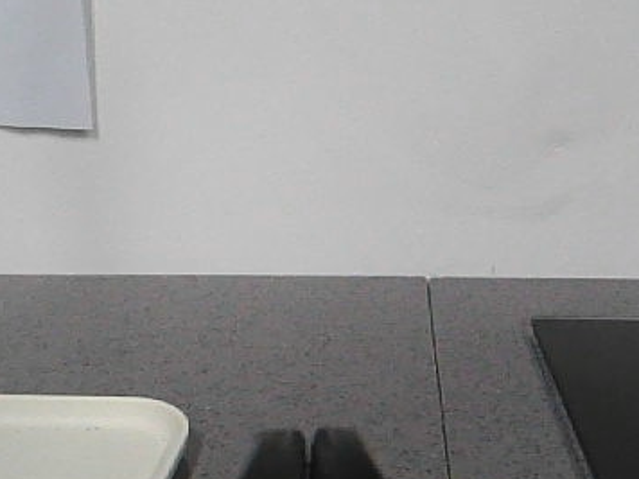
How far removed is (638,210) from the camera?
63.1cm

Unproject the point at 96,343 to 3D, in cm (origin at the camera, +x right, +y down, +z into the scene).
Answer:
(-13.7, 6.4, 54.2)

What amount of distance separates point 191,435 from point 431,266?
11.12 inches

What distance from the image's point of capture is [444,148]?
628 millimetres

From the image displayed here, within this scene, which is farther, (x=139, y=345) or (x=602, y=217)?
(x=602, y=217)

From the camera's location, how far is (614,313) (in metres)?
0.572

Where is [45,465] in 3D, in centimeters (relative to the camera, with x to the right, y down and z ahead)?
(-12.0, 10.0, 38.9)

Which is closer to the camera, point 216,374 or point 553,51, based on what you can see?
point 216,374

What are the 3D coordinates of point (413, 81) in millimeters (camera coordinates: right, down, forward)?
(65, -109, 618)

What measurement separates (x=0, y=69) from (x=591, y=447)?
1.540 feet

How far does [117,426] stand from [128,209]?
0.264 meters

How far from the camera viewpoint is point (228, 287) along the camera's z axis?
636 millimetres

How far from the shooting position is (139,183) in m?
0.652

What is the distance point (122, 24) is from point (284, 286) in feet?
0.702

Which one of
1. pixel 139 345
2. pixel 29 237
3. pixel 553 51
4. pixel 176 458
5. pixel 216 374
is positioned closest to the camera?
pixel 176 458

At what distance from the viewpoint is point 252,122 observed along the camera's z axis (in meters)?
0.634

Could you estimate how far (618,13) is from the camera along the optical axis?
23.51 inches

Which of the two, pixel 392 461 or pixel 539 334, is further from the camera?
pixel 539 334

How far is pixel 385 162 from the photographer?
634mm

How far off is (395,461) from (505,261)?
287 mm

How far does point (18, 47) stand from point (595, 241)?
1.403 feet

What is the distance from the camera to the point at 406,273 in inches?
25.83

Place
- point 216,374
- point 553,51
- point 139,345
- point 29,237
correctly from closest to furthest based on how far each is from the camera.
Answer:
point 216,374 < point 139,345 < point 553,51 < point 29,237
